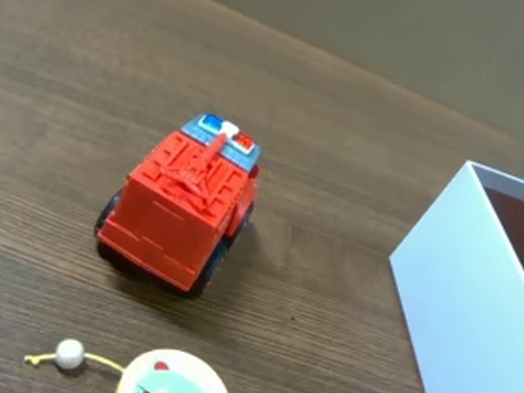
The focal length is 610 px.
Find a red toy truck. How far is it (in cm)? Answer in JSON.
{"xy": [173, 217], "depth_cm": 27.0}
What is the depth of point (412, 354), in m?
0.348
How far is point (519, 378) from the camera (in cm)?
25.9
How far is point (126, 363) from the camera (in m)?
0.269
